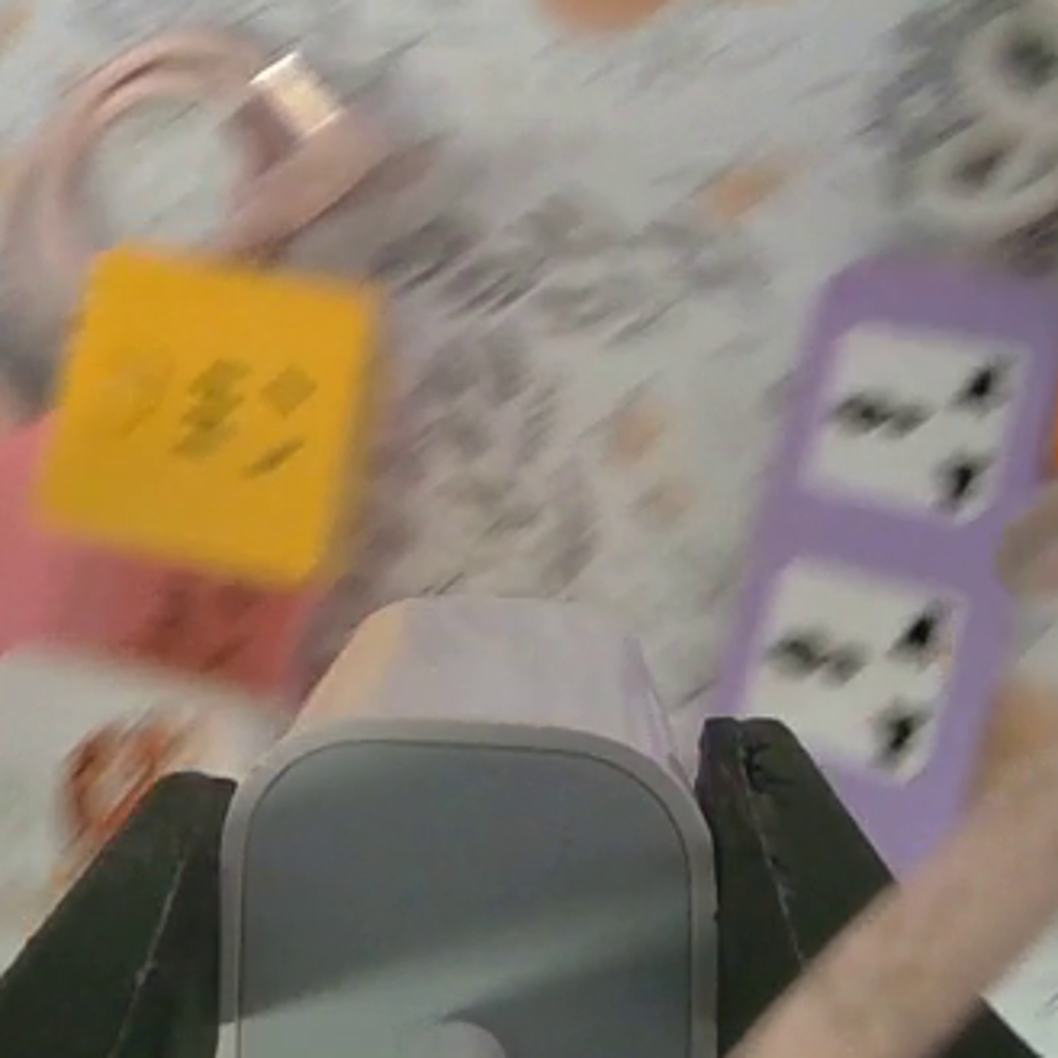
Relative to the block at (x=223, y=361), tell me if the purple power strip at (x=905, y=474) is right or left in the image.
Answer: right
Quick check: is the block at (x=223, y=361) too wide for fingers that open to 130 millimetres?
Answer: nope
